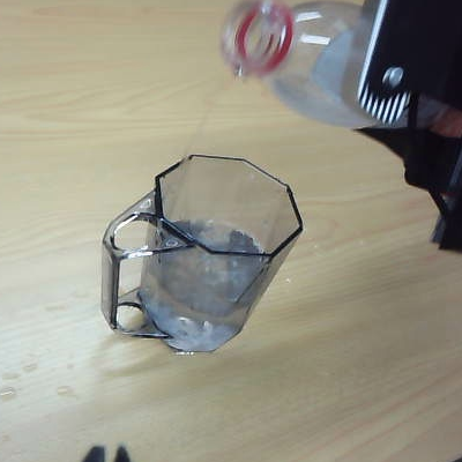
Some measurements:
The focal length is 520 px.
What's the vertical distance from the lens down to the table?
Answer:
The camera is at 27.7 centimeters.
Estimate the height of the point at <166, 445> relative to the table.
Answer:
It's 0.0 centimeters up.
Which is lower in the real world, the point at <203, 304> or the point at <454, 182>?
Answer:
The point at <203, 304> is lower.
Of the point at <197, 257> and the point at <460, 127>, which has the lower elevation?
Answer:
The point at <197, 257> is lower.
